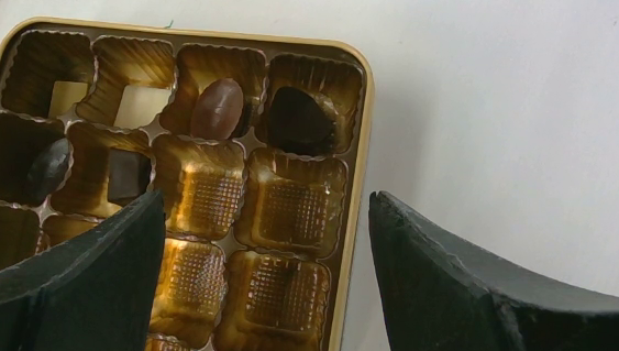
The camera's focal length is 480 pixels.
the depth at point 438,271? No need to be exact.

Close to 9 centimeters.

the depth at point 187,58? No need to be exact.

Close to 21 centimeters.

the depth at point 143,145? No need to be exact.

Close to 22 centimeters.

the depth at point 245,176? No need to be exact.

Close to 20 centimeters.

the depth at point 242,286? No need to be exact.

Close to 22 centimeters.

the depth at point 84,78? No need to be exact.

Close to 24 centimeters.

